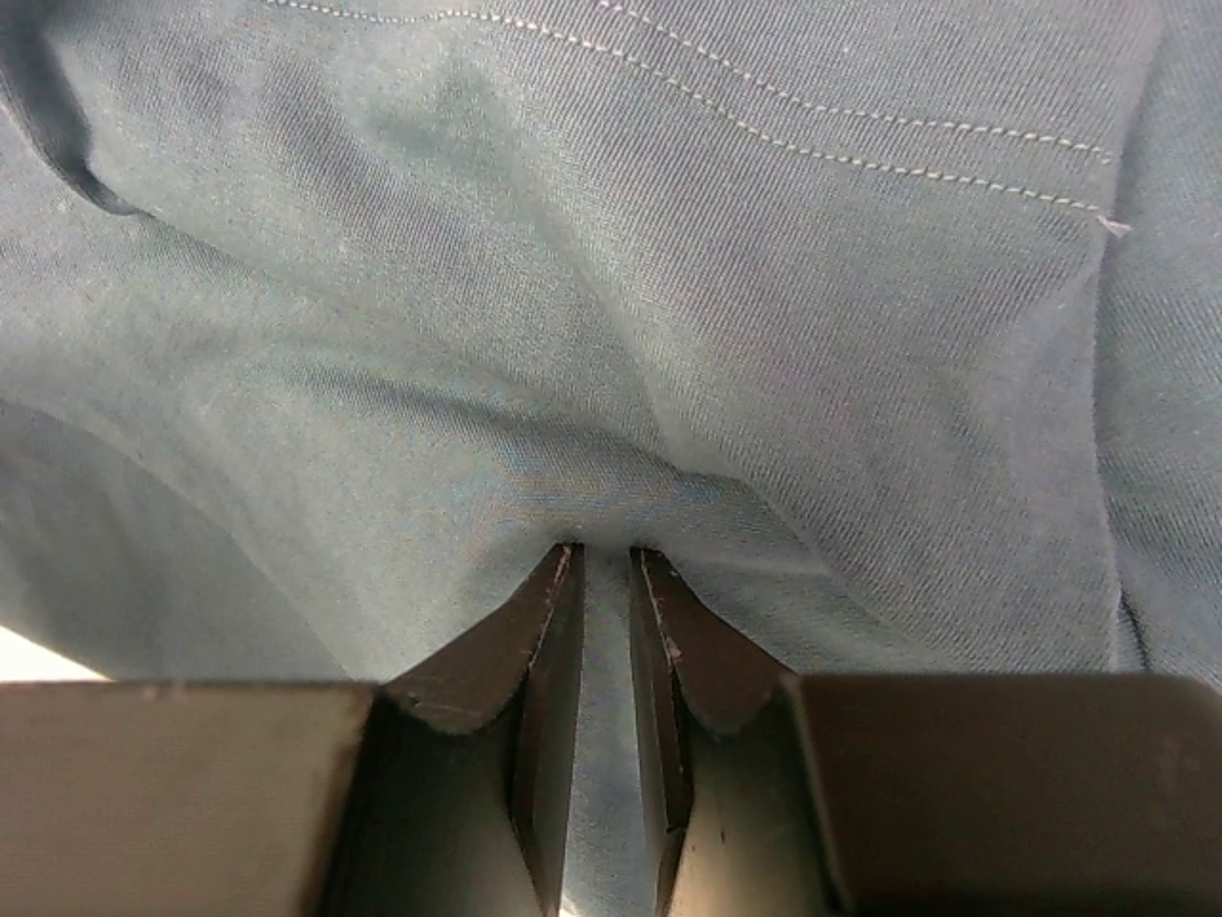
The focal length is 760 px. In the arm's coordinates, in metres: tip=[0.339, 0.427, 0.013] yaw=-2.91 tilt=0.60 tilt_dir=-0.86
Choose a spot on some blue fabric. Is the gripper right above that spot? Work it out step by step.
Blue fabric: pixel (631, 287)
Spot straight below the gripper: (604, 560)
Gap right in the picture ≈ 0.009 m
Gap up in the picture ≈ 0.054 m
Picture right, in the arm's axes = (cos(yaw), sin(yaw)) = (cos(-2.91), sin(-2.91)) = (-0.973, -0.230)
Picture up, in the arm's axes = (-sin(yaw), cos(yaw)) = (0.230, -0.973)
Move = gap right × picture right + gap up × picture up = 0.009 × (-0.973, -0.230) + 0.054 × (0.230, -0.973) = (0.004, -0.055) m
Goal = tip + move = (0.339, 0.427) + (0.004, -0.055) = (0.343, 0.372) m
Length of the move = √(0.004² + (-0.055)²) = 0.055 m
Lined up (within 0.02 m)? 0.055 ≥ 0.02, so no
